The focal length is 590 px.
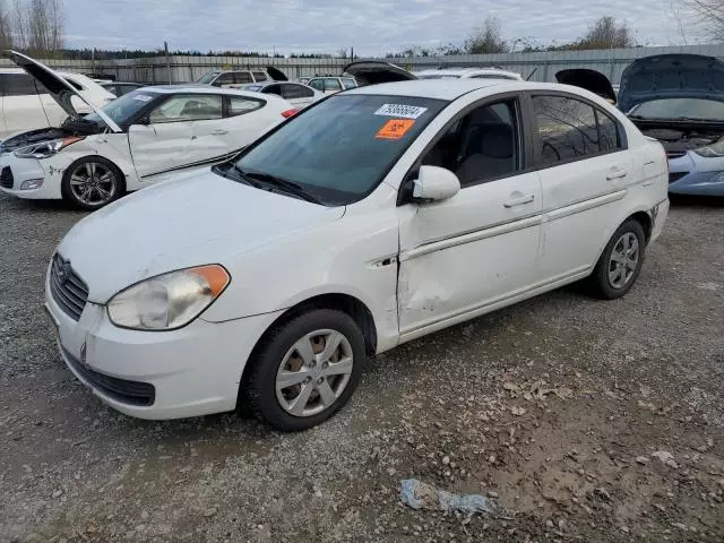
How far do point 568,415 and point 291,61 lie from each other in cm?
2904

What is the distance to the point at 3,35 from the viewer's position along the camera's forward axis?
110 ft

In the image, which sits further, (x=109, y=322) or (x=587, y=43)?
(x=587, y=43)

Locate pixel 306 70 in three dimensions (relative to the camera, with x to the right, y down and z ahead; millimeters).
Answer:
(-2797, -10030, 29312)

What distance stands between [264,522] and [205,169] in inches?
94.2

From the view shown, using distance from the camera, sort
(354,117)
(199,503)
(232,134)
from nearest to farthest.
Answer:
1. (199,503)
2. (354,117)
3. (232,134)

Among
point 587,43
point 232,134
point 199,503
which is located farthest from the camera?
point 587,43

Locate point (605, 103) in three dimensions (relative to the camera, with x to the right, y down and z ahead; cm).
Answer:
(180, -124, 434)

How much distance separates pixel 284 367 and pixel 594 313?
2.65 meters

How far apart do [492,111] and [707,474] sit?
2.25 m

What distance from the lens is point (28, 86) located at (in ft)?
33.7

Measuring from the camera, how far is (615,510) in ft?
8.15

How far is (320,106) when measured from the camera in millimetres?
4051

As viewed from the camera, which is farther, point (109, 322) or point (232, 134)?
point (232, 134)

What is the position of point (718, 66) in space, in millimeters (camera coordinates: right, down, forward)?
(4880, -2807, 8023)

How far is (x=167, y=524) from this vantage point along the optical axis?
7.77 ft

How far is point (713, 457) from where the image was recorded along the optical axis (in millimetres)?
2807

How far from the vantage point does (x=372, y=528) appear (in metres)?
2.37

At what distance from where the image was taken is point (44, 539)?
229 cm

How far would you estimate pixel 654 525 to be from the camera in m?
2.41

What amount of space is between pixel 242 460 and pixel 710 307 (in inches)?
148

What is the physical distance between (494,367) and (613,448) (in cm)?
88

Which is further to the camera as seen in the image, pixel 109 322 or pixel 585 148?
pixel 585 148
